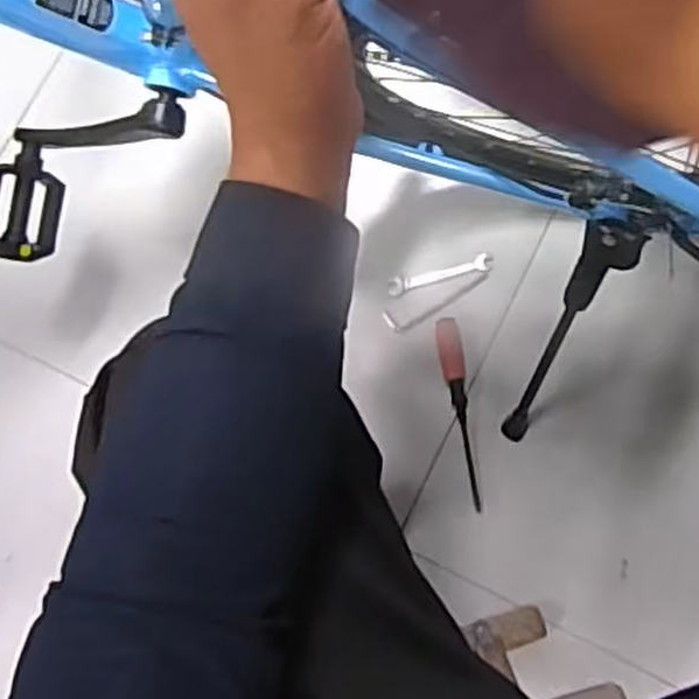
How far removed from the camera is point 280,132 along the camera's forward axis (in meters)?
0.373

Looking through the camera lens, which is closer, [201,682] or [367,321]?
[201,682]

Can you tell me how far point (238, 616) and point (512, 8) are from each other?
0.267m

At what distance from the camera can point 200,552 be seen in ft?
1.296

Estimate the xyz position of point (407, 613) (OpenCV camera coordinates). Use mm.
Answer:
(34, 153, 522)

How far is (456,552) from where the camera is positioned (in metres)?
0.917

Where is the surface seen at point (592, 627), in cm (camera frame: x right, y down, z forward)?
(24.5, 27.9, 89.4)

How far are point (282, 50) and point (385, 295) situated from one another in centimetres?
62.1

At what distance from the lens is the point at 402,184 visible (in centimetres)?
99.3

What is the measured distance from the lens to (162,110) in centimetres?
69.8

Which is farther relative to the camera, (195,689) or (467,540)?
(467,540)

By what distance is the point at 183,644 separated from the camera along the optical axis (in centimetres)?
36.8

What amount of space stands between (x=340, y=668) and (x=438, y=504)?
0.467 metres

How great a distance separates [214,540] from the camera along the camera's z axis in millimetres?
398

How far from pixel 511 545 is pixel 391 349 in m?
0.239

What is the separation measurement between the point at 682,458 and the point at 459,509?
0.795 feet

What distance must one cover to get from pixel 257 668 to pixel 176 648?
34mm

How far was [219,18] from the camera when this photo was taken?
365 millimetres

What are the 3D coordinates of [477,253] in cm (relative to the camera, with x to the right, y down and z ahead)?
(14.3, -10.6, 96.9)

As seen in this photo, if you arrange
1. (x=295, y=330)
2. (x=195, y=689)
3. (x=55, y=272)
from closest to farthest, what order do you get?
(x=195, y=689)
(x=295, y=330)
(x=55, y=272)

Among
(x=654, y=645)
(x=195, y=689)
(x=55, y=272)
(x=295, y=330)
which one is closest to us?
(x=195, y=689)

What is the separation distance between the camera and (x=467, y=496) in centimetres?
92.5

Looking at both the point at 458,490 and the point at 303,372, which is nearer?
the point at 303,372
